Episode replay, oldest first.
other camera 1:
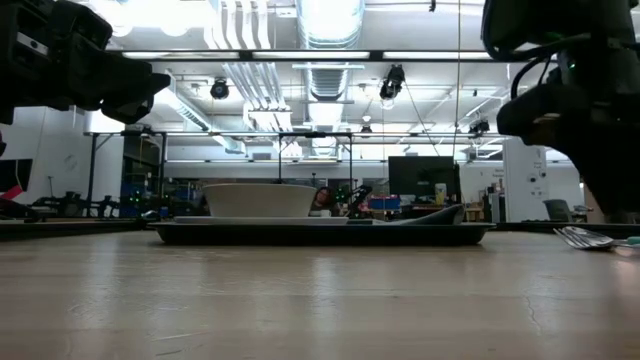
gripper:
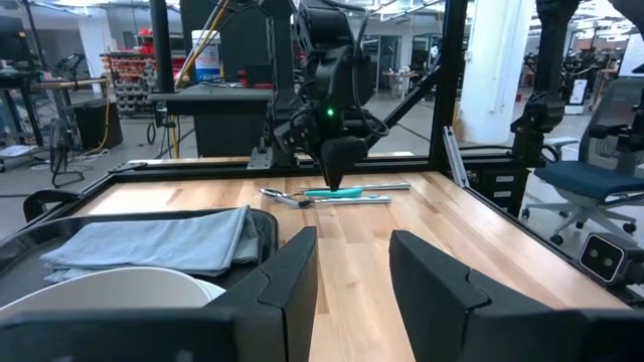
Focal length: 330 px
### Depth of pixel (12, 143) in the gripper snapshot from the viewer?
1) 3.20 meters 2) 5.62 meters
1

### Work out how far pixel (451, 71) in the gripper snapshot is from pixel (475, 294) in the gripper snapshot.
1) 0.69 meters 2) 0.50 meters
1

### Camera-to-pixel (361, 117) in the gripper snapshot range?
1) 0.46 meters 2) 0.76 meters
1

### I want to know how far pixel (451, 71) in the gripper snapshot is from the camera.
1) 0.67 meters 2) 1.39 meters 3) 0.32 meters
1

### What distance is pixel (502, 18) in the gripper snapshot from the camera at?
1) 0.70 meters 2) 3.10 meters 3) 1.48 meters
2

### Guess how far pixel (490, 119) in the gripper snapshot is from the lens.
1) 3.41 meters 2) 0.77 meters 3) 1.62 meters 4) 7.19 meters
1

